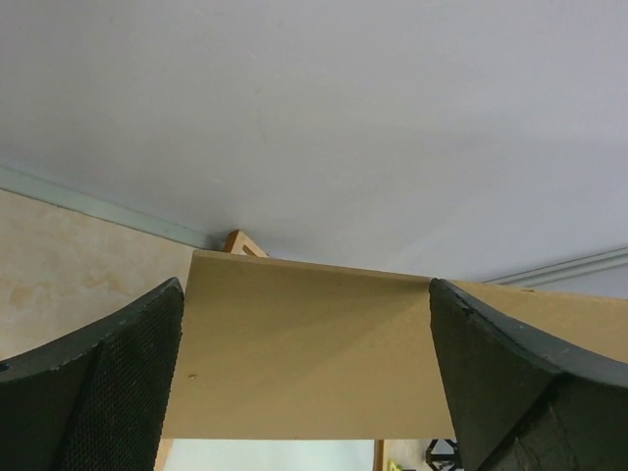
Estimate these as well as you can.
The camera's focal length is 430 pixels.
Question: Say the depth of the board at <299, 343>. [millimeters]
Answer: 179 millimeters

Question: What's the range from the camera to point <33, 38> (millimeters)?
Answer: 268 millimeters

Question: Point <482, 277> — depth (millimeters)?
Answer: 962 millimeters

